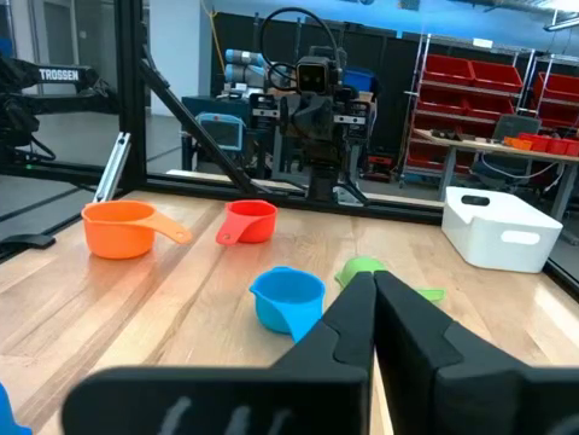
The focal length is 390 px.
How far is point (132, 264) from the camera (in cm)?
46.9
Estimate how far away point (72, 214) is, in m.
0.59
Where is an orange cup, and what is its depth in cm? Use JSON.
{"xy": [122, 222], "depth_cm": 45.6}
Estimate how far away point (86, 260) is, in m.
0.46
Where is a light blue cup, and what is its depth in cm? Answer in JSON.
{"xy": [288, 290], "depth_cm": 42.0}
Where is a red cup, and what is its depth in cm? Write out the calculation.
Location: (251, 215)
Edge pixels: (224, 222), (275, 222)
Apparent span = 275 - 224 = 51 px
True span ≈ 7.5 cm
Depth = focal length * true span / apparent span = 390 * 7.5 / 51 = 57.4 cm
